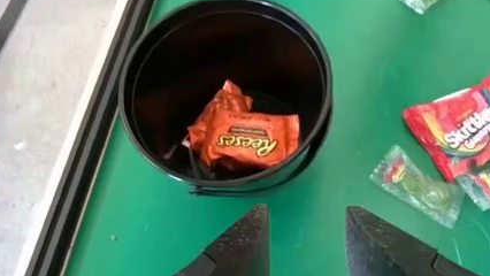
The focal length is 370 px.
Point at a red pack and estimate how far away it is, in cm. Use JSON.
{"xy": [467, 125], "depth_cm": 33.8}
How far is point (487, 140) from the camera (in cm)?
33.1
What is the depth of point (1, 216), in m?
1.213
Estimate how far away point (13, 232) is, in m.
1.191
